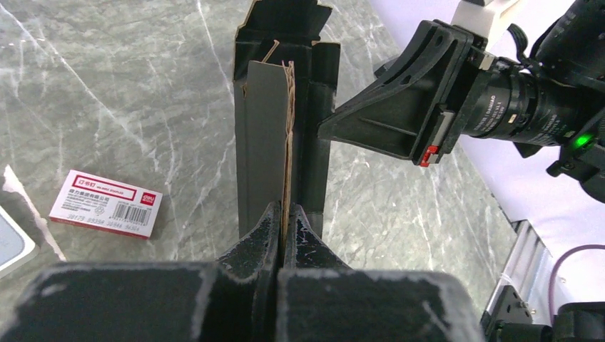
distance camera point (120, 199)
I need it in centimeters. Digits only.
24.2
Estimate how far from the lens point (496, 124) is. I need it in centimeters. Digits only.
23.9
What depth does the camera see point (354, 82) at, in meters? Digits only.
0.483
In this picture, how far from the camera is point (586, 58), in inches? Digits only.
8.3
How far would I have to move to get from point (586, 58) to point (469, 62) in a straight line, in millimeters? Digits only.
81
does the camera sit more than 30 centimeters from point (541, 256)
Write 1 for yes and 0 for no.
1
